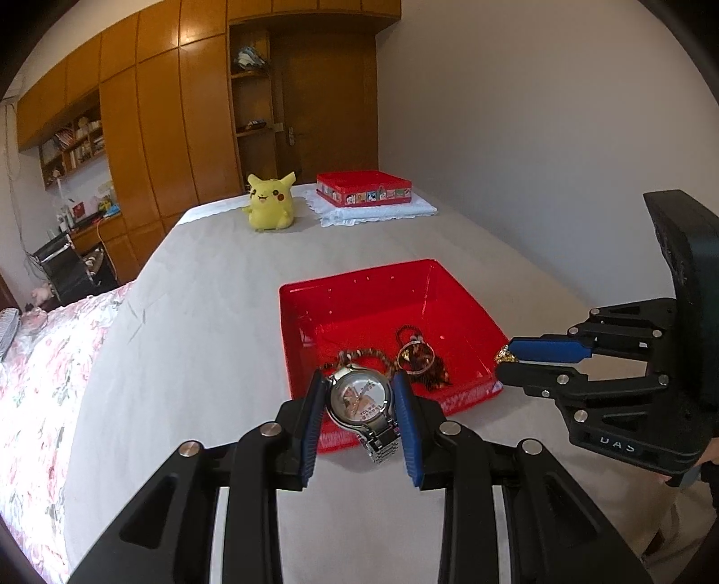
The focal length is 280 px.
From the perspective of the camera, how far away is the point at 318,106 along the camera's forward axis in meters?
2.110

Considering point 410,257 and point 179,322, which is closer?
point 179,322

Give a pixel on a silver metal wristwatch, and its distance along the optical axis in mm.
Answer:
[357,402], 125 mm

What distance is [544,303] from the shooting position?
17.80 inches

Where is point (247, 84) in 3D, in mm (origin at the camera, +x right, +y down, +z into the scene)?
(-907, -1783, 1551)

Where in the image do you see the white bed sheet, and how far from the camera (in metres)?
(202,314), 0.442 metres

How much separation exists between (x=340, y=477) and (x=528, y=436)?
221mm

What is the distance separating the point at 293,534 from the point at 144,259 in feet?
8.414

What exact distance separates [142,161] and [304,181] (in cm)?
160.1

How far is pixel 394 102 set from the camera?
75.74 inches

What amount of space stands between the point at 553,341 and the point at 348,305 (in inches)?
12.89

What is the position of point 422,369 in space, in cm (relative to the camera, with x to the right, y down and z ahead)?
(7.8, 7.9, 33.3)

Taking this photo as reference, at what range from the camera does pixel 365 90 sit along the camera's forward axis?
2124 millimetres

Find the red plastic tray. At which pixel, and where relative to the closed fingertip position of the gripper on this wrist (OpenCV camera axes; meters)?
[359, 292], offset (0.000, -0.055, 0.305)

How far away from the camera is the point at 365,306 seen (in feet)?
1.453

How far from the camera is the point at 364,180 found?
806 millimetres

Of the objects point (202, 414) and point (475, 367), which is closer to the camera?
point (202, 414)

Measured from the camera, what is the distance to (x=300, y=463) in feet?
0.224

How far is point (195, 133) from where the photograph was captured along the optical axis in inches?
57.87

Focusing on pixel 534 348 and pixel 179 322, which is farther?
pixel 179 322
